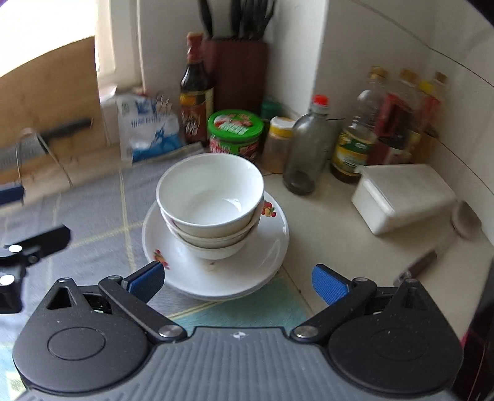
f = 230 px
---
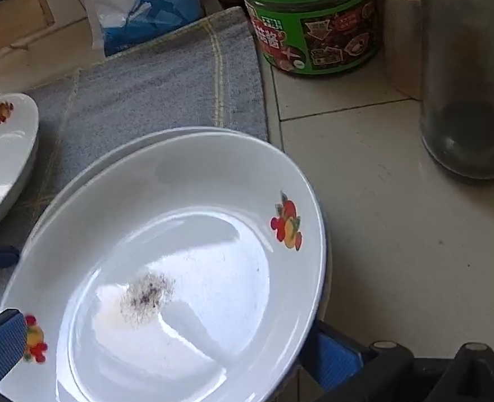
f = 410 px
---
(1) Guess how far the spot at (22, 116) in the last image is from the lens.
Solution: 329 millimeters
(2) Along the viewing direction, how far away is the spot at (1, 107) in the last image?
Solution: 341 millimeters
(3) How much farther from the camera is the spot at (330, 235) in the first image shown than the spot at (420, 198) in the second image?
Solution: 114 millimeters
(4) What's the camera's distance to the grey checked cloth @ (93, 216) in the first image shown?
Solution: 334 millimeters
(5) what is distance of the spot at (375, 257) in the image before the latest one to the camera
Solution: 303 millimeters
